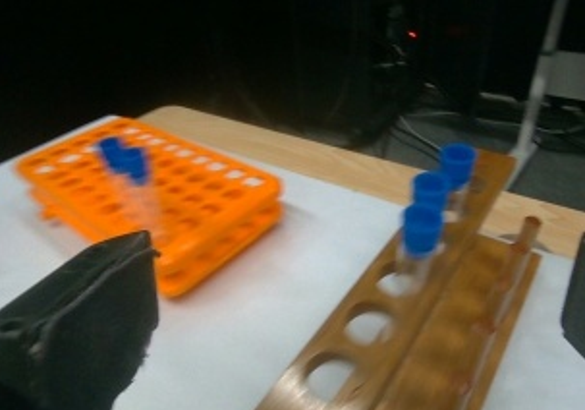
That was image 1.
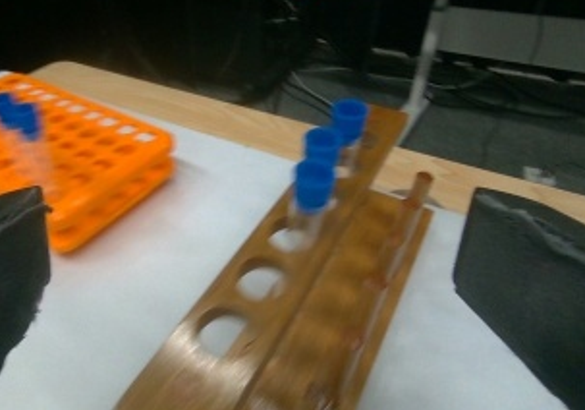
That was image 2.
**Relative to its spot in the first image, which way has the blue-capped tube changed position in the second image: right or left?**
left

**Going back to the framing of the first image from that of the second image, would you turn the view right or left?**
left

